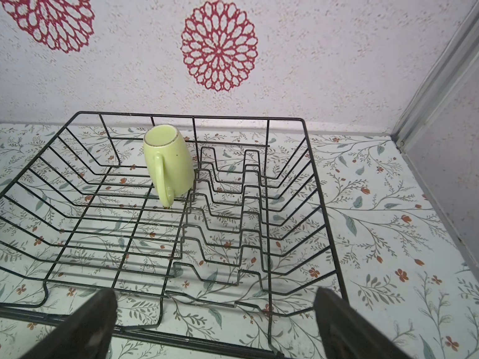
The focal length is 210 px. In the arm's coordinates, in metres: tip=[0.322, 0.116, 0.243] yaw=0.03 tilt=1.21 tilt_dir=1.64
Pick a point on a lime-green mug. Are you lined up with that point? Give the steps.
Lime-green mug: at (167, 157)
Spot straight below the gripper: (233, 358)
Gap right in the image ~ -0.092 m
Gap up in the image ~ 0.230 m
Image right, in the arm's axes = (cos(yaw), sin(yaw)) = (cos(0.03), sin(0.03)) = (1.000, 0.030)
Image up, in the arm's axes = (-sin(yaw), cos(yaw)) = (-0.030, 1.000)
Move = gap right * image right + gap up * image up = -0.092 * (1.000, 0.030) + 0.230 * (-0.030, 1.000) = (-0.099, 0.227) m
Goal = tip + move = (0.322, 0.116) + (-0.099, 0.227) = (0.223, 0.343) m
Length of the move = sqrt((-0.099)**2 + 0.227**2) = 0.248 m
Lined up (within 0.02 m)? 0.248 >= 0.02, so no
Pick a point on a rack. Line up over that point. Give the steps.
Rack: at (228, 259)
Spot straight below the gripper: (233, 358)
Gap right in the image ~ -0.003 m
Gap up in the image ~ 0.119 m
Image right, in the arm's axes = (cos(yaw), sin(yaw)) = (cos(0.03), sin(0.03)) = (1.000, 0.030)
Image up, in the arm's axes = (-sin(yaw), cos(yaw)) = (-0.030, 1.000)
Move = gap right * image right + gap up * image up = -0.003 * (1.000, 0.030) + 0.119 * (-0.030, 1.000) = (-0.007, 0.119) m
Goal = tip + move = (0.322, 0.116) + (-0.007, 0.119) = (0.315, 0.235) m
Length of the move = sqrt((-0.007)**2 + 0.119**2) = 0.119 m
Lined up already (within 0.02 m)? 0.119 >= 0.02, so no
